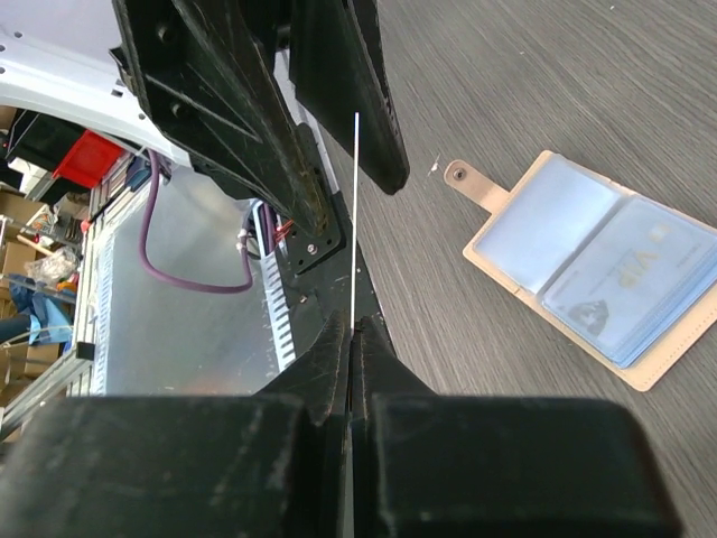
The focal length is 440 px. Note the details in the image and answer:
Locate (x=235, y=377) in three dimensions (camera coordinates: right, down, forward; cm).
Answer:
(-13.5, 11.8, 47.5)

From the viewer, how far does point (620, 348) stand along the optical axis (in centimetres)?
26.4

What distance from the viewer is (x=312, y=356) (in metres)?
0.101

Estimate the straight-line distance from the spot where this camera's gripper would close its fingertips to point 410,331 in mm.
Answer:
225

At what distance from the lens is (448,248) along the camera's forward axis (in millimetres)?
371

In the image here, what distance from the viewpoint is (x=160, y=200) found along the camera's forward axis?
74.1 cm

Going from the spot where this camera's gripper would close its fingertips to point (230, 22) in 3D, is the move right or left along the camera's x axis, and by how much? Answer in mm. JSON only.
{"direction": "left", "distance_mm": 35}

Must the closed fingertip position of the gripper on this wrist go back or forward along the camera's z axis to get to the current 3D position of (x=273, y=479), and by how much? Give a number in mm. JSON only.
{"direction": "back", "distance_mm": 115}

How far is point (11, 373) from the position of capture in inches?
99.62

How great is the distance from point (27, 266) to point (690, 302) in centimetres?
353.0

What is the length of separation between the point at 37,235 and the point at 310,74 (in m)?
3.623

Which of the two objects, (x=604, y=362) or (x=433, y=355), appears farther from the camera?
(x=433, y=355)

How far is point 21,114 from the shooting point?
0.851 m

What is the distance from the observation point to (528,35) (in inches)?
15.45

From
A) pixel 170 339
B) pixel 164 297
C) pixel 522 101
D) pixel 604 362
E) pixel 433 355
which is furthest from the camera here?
pixel 164 297

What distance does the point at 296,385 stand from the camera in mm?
83

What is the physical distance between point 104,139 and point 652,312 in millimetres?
978

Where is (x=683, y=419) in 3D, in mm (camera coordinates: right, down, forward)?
(181, 84, 243)

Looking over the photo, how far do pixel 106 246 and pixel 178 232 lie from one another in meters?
0.245

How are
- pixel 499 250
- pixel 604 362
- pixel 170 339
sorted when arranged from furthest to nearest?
1. pixel 170 339
2. pixel 499 250
3. pixel 604 362

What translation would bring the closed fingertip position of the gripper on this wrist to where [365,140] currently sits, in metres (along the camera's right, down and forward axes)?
(0.005, -0.067, 0.018)

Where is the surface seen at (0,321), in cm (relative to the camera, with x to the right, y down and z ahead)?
(-212.2, 31.0, 256.1)

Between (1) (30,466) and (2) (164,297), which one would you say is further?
(2) (164,297)

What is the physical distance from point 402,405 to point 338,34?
0.150m

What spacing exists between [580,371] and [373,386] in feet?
0.809

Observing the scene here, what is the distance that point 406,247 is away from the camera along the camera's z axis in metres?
0.398
